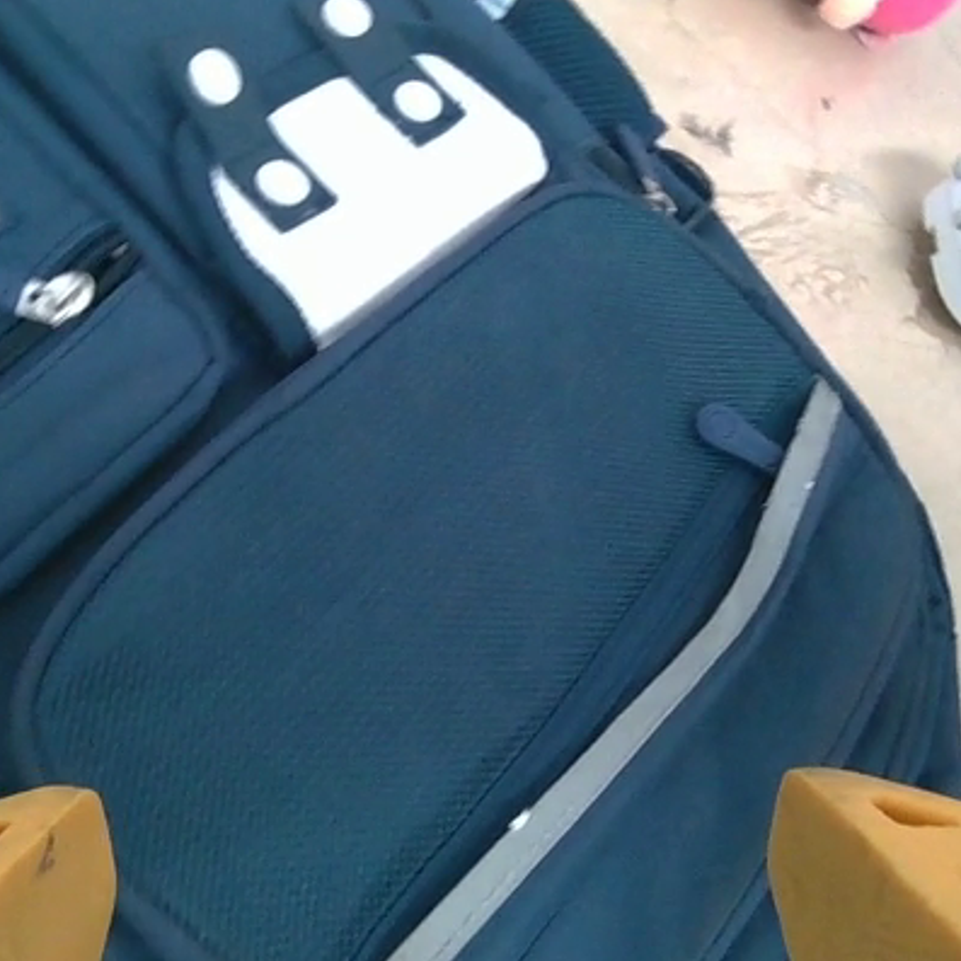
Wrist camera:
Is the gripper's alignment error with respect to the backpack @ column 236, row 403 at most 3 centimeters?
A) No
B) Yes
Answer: A)
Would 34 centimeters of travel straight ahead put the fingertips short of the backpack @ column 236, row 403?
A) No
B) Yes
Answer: A)
